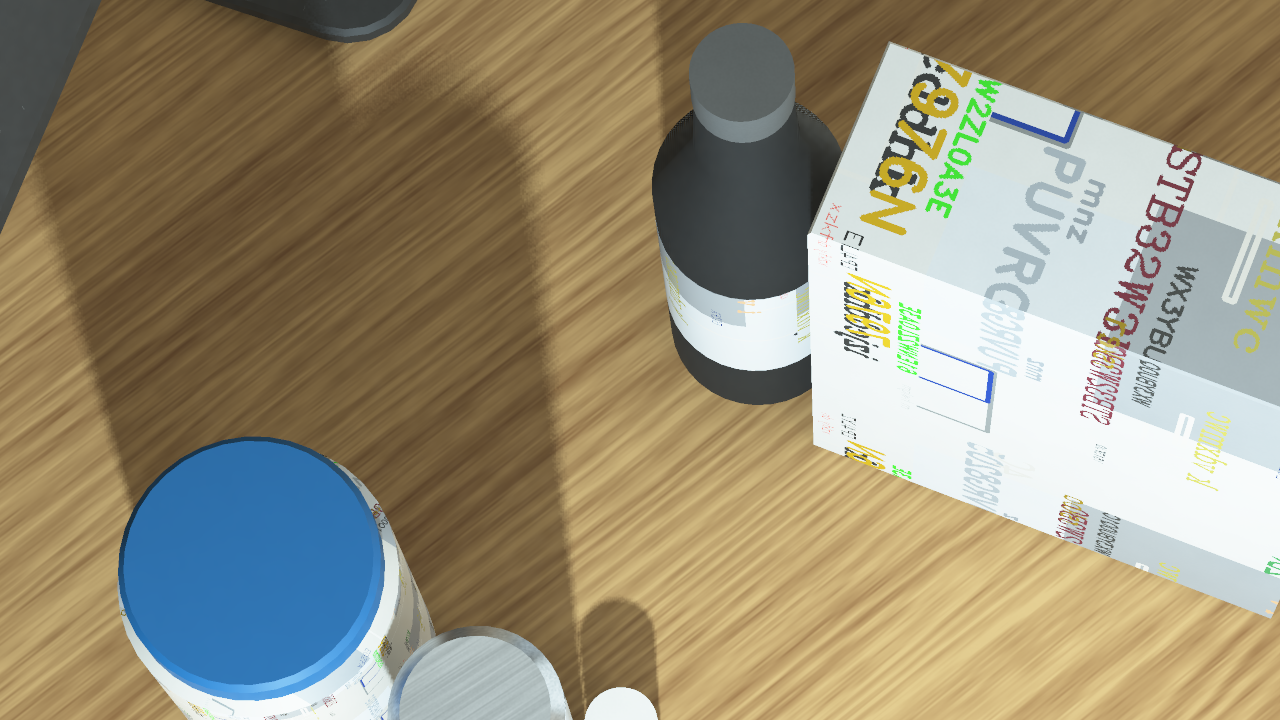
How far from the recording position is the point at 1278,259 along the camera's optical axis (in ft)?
3.547

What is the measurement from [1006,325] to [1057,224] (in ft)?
0.106

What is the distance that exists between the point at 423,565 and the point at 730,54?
0.271 m

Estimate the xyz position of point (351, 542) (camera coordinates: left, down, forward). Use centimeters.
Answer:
(8.6, 5.4, 114.9)

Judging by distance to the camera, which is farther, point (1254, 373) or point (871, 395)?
point (871, 395)

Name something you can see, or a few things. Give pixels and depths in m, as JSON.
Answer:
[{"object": "jar", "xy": [268, 586], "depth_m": 1.147}]

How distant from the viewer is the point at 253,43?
135.2 cm

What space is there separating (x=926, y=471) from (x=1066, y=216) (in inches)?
7.95

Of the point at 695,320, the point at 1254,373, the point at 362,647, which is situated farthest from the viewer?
the point at 695,320

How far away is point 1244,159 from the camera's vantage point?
4.333 ft

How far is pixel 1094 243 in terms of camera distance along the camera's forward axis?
42.72 inches

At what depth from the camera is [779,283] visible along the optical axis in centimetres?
118.3

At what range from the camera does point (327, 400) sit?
1.312 m

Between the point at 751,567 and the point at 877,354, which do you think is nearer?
the point at 877,354

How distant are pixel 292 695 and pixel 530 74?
283mm

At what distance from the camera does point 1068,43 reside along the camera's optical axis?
133.6cm

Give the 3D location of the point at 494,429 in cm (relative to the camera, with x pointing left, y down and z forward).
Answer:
(4.9, 2.3, 130.6)

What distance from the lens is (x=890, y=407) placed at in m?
1.220
